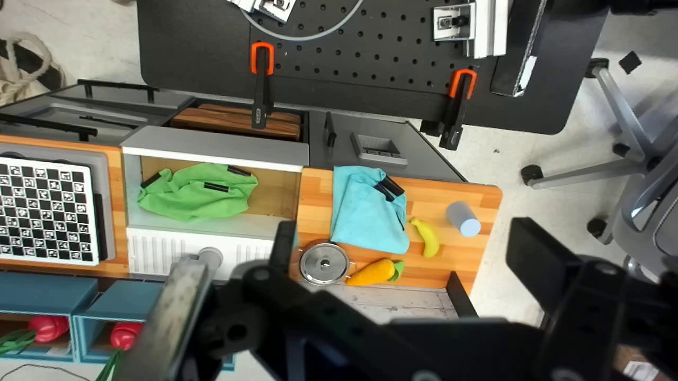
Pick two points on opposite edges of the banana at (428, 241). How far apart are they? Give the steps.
Actual size ≈ 7.9 cm
Endpoints: (419, 219), (434, 255)
Apparent size = sqrt((434 - 419)^2 + (255 - 219)^2) = 39 px
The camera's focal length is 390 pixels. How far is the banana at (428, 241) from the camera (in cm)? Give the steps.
Distance = focal length * actual size / apparent size = 390 * 7.9 / 39 = 79.0 cm
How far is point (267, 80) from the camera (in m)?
0.53
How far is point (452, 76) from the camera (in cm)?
53.2
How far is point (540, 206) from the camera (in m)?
1.38
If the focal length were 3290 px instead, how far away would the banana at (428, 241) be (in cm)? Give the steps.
Distance = focal length * actual size / apparent size = 3290 * 7.9 / 39 = 666.4 cm
